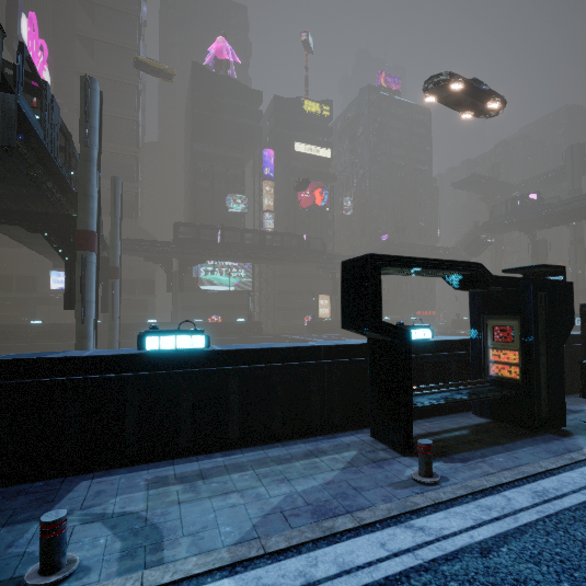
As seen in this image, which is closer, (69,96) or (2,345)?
(2,345)

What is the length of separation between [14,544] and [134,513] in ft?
4.12

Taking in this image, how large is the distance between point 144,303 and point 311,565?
60.7 m

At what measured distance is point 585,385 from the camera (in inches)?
318

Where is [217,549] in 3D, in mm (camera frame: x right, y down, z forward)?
(-859, 2950, 4024)

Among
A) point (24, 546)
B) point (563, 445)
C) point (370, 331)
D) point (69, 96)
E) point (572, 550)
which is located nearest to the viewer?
point (572, 550)

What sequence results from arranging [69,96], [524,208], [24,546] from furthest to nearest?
[69,96] > [524,208] > [24,546]

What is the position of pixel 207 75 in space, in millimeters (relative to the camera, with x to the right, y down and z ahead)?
(-14173, -36634, 60916)

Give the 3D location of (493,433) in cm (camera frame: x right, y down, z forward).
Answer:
(455, 318, 759)

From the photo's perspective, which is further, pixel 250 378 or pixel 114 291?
pixel 114 291

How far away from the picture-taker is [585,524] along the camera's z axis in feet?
13.7

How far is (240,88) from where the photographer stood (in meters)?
62.9

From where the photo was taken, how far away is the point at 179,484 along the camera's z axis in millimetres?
5647

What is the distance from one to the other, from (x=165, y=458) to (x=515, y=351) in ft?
26.2

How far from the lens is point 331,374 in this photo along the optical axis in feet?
26.1

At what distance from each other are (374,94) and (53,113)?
232 feet

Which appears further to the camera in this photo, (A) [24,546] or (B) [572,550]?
(A) [24,546]

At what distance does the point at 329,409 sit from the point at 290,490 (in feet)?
8.85

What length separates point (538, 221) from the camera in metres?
50.4

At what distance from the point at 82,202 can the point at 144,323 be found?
2991cm

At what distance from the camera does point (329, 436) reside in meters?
7.68

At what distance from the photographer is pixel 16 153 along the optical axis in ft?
42.1

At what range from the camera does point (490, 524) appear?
4267mm
